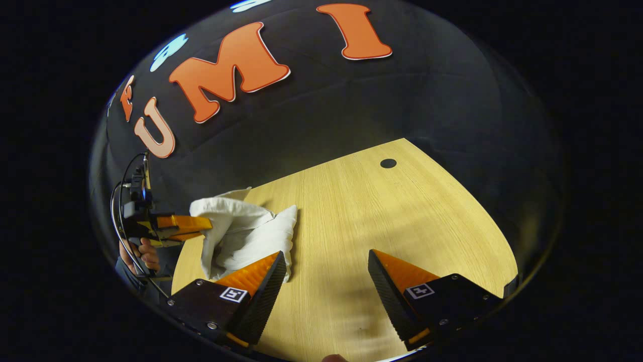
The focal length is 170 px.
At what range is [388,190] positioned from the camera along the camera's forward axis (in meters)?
0.408

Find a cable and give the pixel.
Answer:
(118, 216)

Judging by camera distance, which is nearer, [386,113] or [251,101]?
[251,101]

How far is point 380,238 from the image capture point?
0.310 meters

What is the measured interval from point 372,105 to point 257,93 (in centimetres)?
36.3

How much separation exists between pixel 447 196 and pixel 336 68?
0.489 metres

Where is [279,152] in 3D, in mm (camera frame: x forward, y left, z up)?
(572, 159, 136)

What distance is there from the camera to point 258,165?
607 mm

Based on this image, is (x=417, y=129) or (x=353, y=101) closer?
(x=353, y=101)

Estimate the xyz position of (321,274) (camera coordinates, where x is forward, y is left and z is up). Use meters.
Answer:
(0.291, 0.003, -0.212)

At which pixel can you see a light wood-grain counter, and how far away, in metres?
[382, 221], 0.341 metres

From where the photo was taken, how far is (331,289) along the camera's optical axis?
25.5 cm

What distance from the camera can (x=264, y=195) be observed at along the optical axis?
63.1cm

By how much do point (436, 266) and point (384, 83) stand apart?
0.561 m

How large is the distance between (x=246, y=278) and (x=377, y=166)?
0.495 metres

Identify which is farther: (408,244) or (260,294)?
(408,244)

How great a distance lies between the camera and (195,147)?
47.9 cm

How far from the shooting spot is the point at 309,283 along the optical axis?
279mm

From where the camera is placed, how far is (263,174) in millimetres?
647
